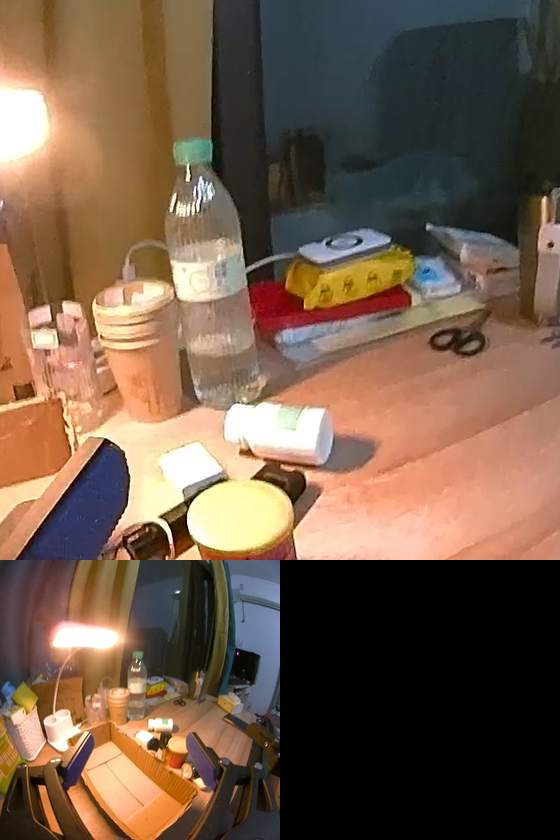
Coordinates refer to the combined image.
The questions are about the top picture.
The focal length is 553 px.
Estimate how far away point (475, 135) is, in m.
0.961
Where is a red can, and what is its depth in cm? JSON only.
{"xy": [246, 543], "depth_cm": 24.5}
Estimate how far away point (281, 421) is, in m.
0.387
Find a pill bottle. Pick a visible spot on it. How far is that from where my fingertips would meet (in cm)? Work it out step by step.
Where the fingertips would meet: pixel (353, 432), depth ≈ 12.9 cm
Pill bottle: pixel (280, 429), depth ≈ 38.2 cm
Ahead = object depth - fingertip depth = 38.2 - 12.9 = 25.3 cm
Right of the fingertips ≈ -5.0 cm
Down from the fingertips ≈ 7.1 cm
Distance = √(ahead² + right² + down²) = √(25.3² + (-5.0)² + 7.1²) = 26.7 cm
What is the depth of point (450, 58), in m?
0.880
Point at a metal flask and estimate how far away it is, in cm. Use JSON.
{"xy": [554, 250], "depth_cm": 53.9}
